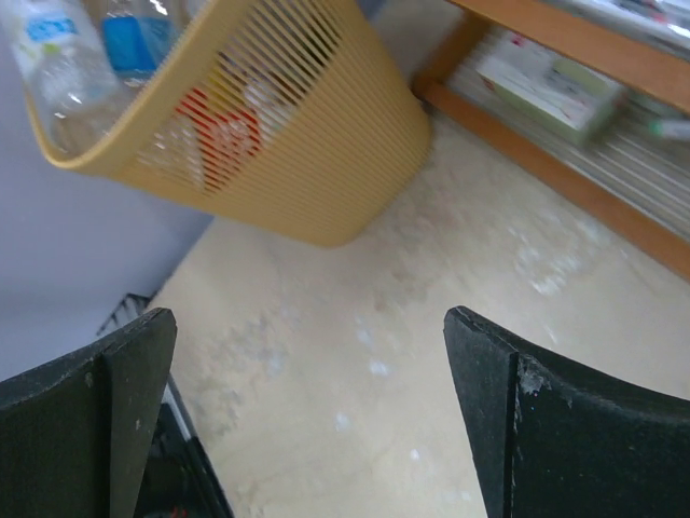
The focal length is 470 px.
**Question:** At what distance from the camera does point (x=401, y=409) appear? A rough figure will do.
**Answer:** Looks like 45 centimetres.

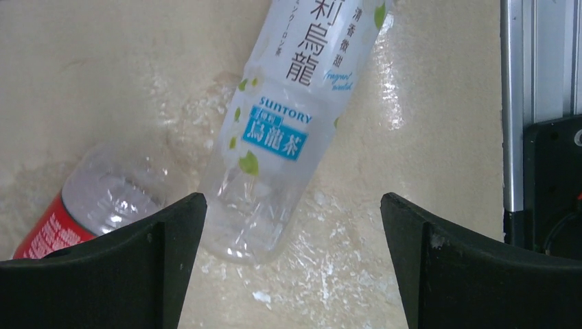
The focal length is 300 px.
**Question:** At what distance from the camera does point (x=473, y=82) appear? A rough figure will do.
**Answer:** Looks like 21 centimetres.

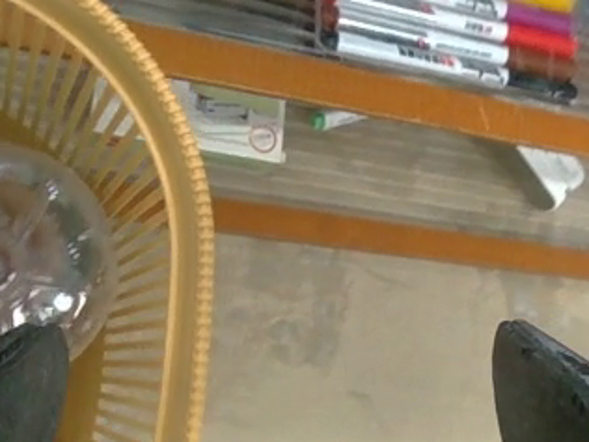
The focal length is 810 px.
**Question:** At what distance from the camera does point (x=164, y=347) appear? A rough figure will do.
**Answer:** Looks like 20 centimetres.

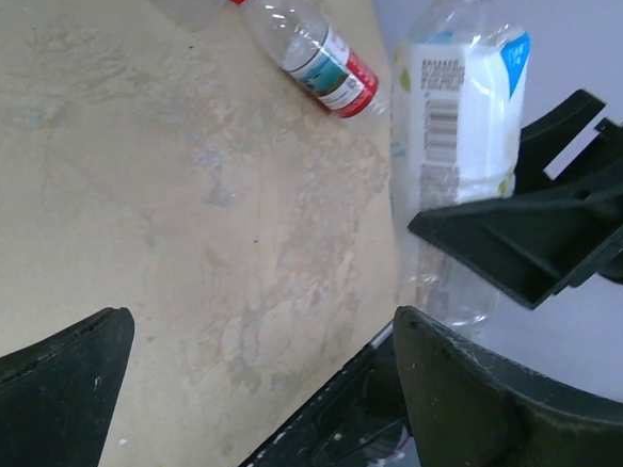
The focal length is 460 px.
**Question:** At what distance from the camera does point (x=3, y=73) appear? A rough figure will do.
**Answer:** Looks like 31 centimetres.

